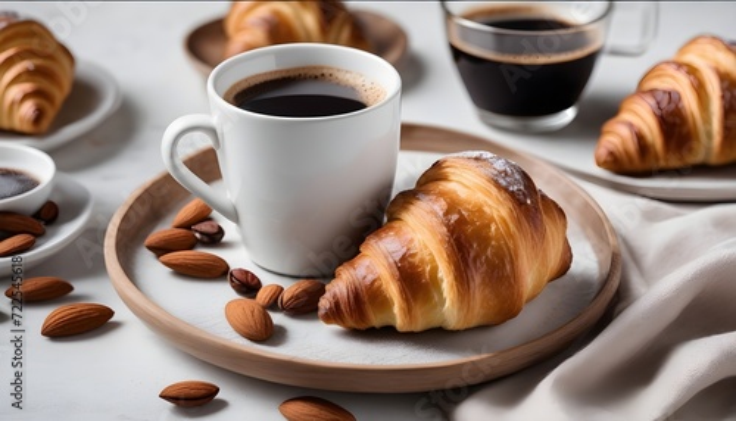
the croissant located at (454,252) distance from viewpoint - 0.596 m
the white ceramic mug located at (298,161)–the almond located at (75,320) distance - 0.111 m
far object the white ceramic mug located at (298,161) vs the spot at pixel (632,158) - the spot at pixel (632,158)
camera-to-almond located at (75,320) distance - 0.638 m
